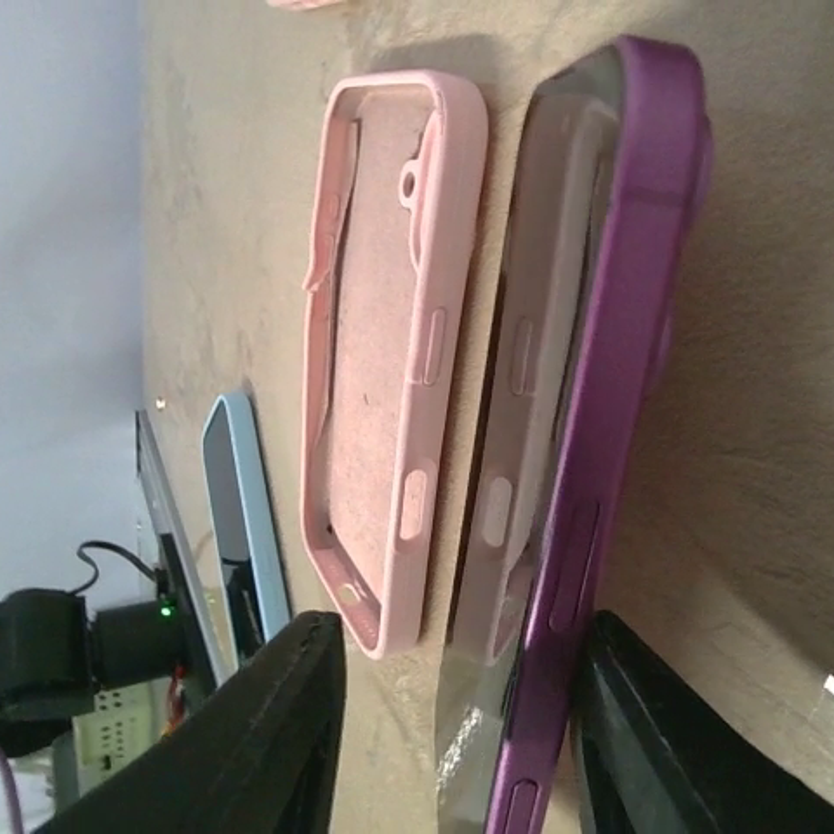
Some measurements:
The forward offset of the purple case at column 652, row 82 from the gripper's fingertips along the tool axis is 0.9 centimetres.
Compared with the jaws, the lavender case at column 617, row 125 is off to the right.
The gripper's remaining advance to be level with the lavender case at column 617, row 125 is 0.9 centimetres.
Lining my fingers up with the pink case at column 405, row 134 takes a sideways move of 1.4 centimetres to the left.
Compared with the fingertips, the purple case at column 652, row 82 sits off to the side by 2.0 centimetres to the right.
